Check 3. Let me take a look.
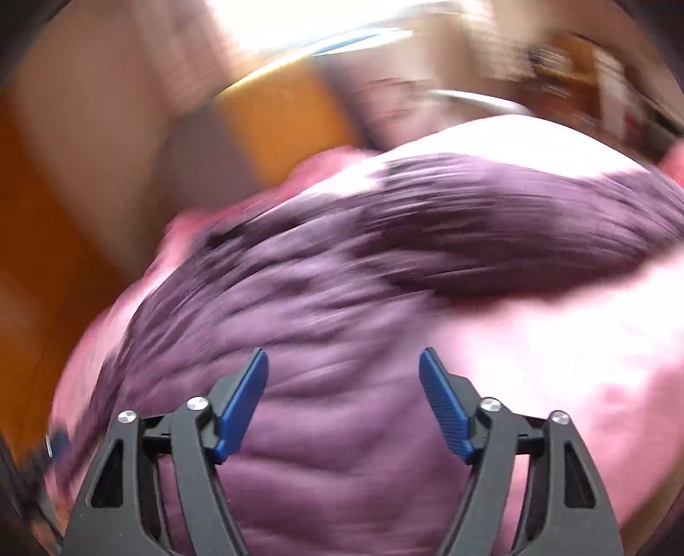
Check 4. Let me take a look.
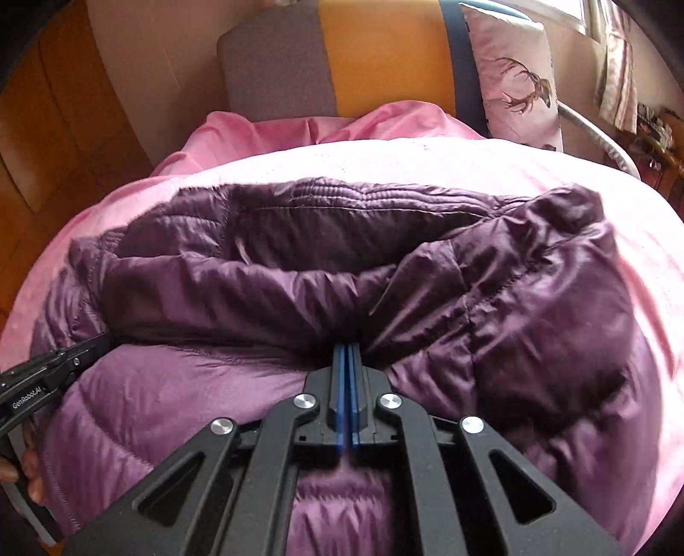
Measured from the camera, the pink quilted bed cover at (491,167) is 8.2 inches away.
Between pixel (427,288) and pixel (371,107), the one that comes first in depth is pixel (427,288).
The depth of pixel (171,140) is 40.3 inches.
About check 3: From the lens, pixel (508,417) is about 2.4 inches away.
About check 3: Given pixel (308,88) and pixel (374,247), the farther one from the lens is pixel (308,88).
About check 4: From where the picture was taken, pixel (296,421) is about 2.6 inches away.
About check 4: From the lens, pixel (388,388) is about 3.3 inches away.
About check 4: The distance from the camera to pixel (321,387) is 3.3 inches.
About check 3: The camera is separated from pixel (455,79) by 39.3 inches.
